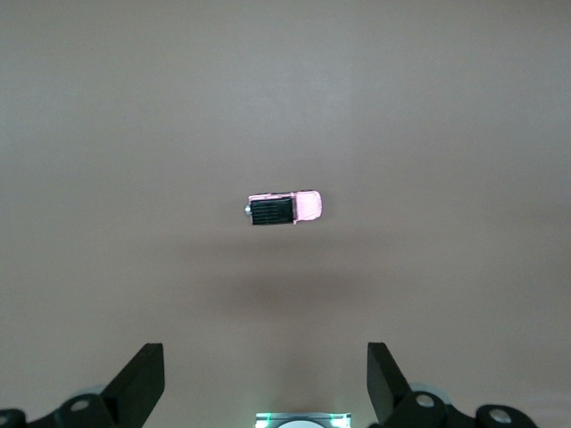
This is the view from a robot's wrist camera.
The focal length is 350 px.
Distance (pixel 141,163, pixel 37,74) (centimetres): 23.0
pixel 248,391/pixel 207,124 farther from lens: pixel 248,391
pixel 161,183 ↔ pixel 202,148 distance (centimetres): 10.1
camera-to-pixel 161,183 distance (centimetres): 62.7
